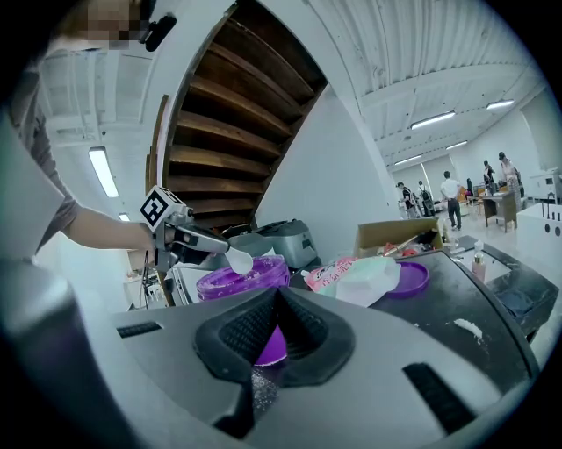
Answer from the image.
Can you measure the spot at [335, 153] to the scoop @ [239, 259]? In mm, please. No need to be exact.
1420
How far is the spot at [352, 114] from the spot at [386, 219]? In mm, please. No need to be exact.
1235
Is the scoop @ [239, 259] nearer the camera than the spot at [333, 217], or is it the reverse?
scoop @ [239, 259]
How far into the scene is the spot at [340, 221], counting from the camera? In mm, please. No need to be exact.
1323
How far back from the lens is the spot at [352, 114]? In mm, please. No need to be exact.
1154
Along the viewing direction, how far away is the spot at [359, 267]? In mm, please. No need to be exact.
277
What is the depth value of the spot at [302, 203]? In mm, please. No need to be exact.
1527
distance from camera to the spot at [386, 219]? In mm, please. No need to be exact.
1088
